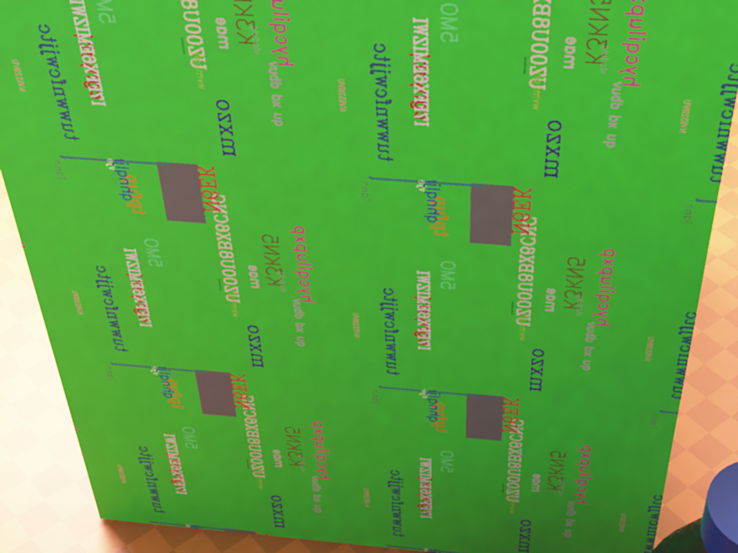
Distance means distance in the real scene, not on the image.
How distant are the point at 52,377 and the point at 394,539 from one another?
0.168m

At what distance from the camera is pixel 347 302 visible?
1.451 feet

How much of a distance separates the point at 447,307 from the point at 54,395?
0.223 m

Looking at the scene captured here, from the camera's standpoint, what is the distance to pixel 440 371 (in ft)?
1.505

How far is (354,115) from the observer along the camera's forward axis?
1.277ft

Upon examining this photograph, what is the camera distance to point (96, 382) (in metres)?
0.488

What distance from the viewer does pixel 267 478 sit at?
0.513m

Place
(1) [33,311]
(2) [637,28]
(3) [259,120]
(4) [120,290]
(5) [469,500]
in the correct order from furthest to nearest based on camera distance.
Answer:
(1) [33,311] > (5) [469,500] > (4) [120,290] > (3) [259,120] > (2) [637,28]

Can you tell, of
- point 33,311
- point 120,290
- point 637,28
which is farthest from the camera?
point 33,311

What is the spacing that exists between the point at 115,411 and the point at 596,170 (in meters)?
0.200

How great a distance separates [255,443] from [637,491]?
0.132 m

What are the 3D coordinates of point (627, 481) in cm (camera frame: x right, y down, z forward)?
(8.8, 6.9, 48.5)

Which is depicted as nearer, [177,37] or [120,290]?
[177,37]

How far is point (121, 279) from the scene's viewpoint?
1.474 ft

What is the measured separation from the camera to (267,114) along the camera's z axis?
39.3 centimetres

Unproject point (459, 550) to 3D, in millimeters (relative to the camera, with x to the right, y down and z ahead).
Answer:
(33, 101, 528)

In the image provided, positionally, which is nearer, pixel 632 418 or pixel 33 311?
pixel 632 418

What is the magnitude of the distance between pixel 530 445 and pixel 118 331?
5.56 inches

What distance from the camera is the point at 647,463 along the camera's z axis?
47.7 cm

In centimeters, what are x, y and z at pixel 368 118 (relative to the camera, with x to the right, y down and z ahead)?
(0.0, -4.3, 38.9)

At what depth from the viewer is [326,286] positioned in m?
0.439

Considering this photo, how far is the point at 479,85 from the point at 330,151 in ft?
0.160

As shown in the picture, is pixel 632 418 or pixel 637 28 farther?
pixel 632 418
